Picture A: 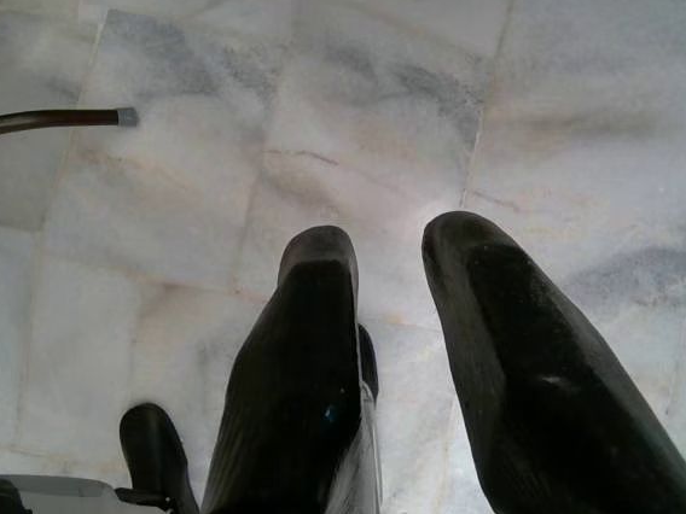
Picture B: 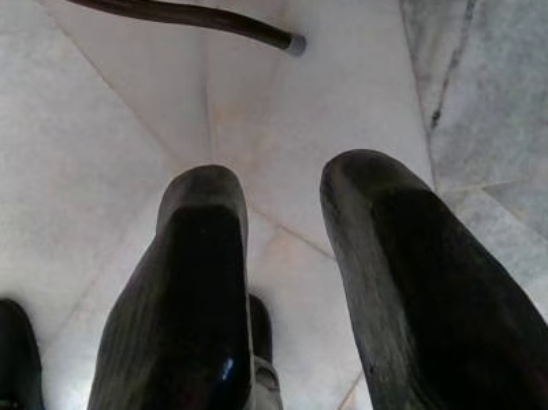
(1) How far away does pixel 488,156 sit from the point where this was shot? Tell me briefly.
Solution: It's about 0.669m away.
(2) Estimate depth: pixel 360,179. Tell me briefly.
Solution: It's roughly 0.089m from the lens.
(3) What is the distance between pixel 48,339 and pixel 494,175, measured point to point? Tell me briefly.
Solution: Roughly 0.558m in a straight line.
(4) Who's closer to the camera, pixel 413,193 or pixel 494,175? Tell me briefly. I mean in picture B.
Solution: That's pixel 413,193.
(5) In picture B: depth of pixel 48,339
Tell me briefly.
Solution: About 0.631m from the camera.
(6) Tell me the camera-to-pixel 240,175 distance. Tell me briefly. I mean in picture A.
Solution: Close to 0.662m.
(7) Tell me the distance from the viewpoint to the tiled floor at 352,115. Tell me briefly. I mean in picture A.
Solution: It's about 0.663m away.
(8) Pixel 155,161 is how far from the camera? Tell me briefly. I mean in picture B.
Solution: About 0.647m.
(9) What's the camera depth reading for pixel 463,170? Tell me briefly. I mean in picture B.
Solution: Estimated at 0.667m.
